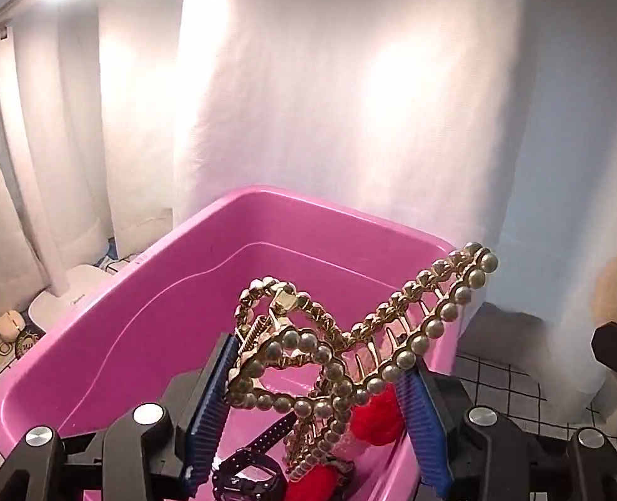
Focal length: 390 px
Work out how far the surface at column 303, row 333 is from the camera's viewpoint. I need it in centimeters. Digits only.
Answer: 9.8
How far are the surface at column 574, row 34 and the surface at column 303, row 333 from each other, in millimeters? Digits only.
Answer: 365
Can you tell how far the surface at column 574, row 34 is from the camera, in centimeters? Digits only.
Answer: 24.9
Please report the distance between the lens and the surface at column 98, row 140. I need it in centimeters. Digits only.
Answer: 49.1
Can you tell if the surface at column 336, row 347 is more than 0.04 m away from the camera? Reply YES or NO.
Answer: YES
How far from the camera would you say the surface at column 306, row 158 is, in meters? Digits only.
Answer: 0.411
